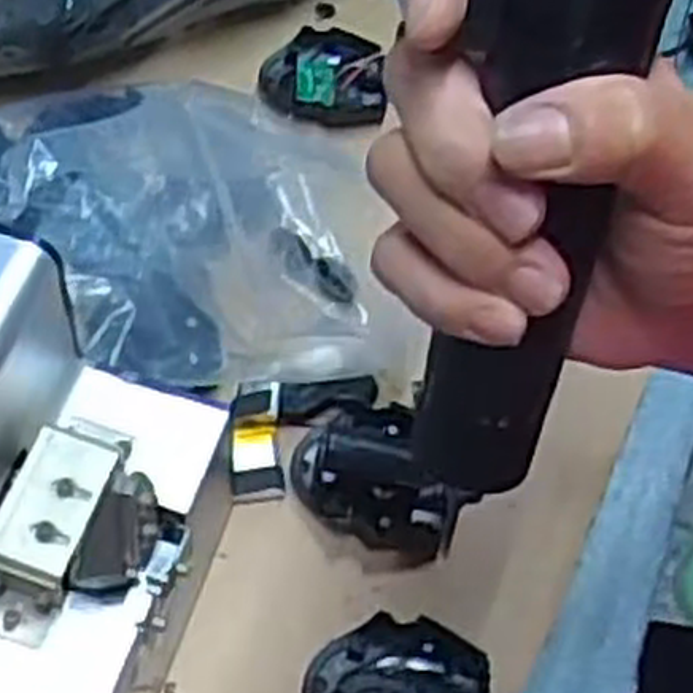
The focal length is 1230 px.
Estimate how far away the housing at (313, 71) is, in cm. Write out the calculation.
Edges: (257, 79), (383, 78)
Actual size: about 6.0 cm
Size in pixels = sqrt((383 - 257)^2 + (79 - 78)^2) = 126 px
Distance from the camera = focal length * actual size / size in pixels = 1230 * 6.0 / 126 = 58.6 cm
